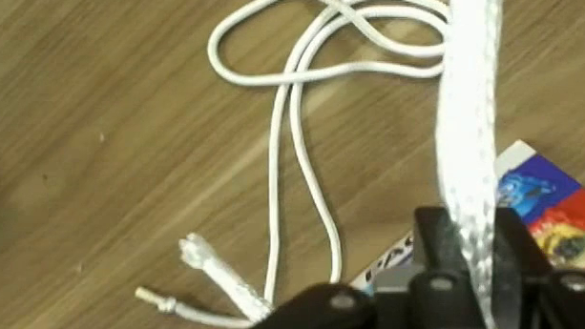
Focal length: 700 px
> Give me the range from the camera to the point at (487, 230).
[A] 9.4 cm
[B] 5.8 cm
[C] 15.1 cm
[C]
> From the viewpoint of this shot, is the point at (13, 100) under 90 cm away?
[A] No
[B] Yes
[B]
> Estimate the distance between the camera and the point at (255, 13).
[A] 161.0 cm
[B] 43.7 cm
[C] 83.9 cm
[D] 22.8 cm
[B]
> In terms of distance to the camera, which is greater: the point at (489, 10) or the point at (53, 189)?
[A] the point at (53, 189)
[B] the point at (489, 10)
[A]
> Need depth of the point at (184, 135) from the camera.
[A] 46.1 cm
[B] 32.3 cm
[A]
